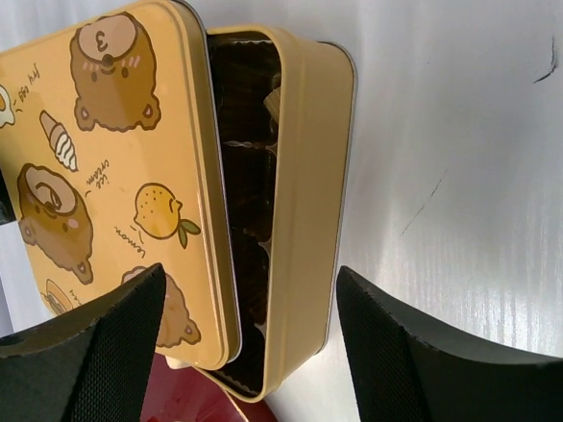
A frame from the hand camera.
Question: What is the lateral distance, with direction, from the gripper tips to the gold tin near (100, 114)?
Options: 6.8 centimeters to the right | 6.8 centimeters to the left
Answer: 6.8 centimeters to the left

Question: Is the gripper going to be short of the gold tin even after moving 9 centimeters in the direction it points?
Options: Yes | No
Answer: No

